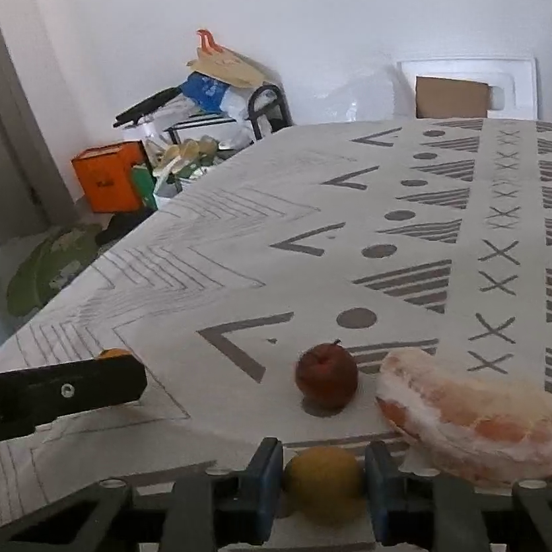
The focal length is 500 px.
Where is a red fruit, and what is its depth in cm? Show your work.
Pixel: (325, 371)
Edges: (305, 353), (351, 399)
Apparent span = sqrt((351 - 305)^2 + (399 - 353)^2) = 65 px
Real span ≈ 2.6 cm
Depth = focal length * real span / apparent span = 500 * 2.6 / 65 = 20.0 cm
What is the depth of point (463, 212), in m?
0.281
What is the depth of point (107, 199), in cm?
230.6
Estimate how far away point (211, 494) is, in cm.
8.6
